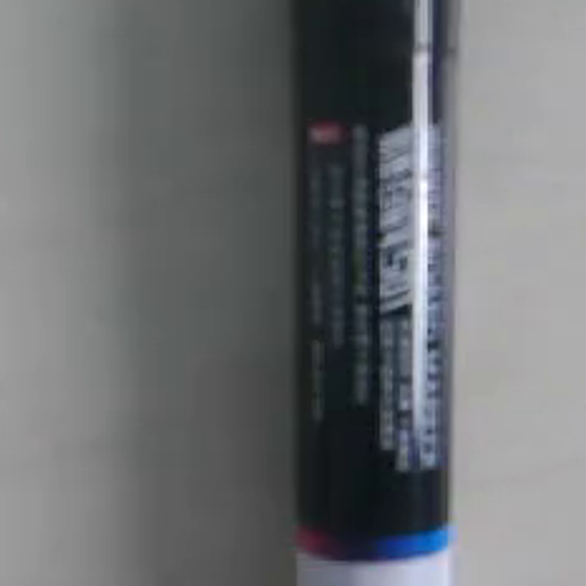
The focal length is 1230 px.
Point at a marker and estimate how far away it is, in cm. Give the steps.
Pixel: (375, 431)
Edges: (298, 530), (451, 530)
Size in pixels = 451 − 298 = 153 px
Actual size ≈ 1.5 cm
Distance = focal length × actual size / size in pixels = 1230 × 1.5 / 153 = 12.1 cm
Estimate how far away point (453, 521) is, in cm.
13.1
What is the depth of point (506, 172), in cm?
12.4
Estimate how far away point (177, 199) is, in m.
0.123
